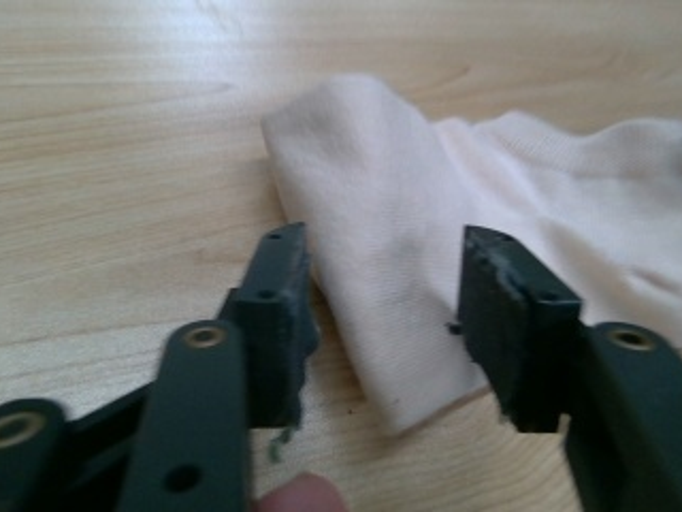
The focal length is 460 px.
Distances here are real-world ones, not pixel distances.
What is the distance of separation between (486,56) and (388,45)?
46mm

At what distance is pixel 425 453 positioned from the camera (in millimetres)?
110

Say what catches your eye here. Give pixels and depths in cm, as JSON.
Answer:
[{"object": "pale sock", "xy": [416, 227], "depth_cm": 11.2}]

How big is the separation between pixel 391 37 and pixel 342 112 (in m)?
0.097

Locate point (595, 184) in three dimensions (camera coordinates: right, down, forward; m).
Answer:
(0.085, -0.024, 0.153)

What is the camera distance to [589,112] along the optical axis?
20.0 cm

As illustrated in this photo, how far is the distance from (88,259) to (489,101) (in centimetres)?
15.2

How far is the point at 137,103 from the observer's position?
0.441 feet

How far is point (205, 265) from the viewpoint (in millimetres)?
117

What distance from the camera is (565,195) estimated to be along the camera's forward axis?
156mm

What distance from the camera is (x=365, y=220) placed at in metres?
0.104

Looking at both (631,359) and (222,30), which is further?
(222,30)

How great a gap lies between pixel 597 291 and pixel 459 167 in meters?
0.057

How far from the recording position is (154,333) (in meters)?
0.106

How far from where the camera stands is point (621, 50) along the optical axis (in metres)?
0.236

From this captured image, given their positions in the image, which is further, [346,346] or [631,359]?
[346,346]

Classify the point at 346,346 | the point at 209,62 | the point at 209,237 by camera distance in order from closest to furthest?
the point at 346,346, the point at 209,237, the point at 209,62

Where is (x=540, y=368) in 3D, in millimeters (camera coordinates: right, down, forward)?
(31, 18, 73)
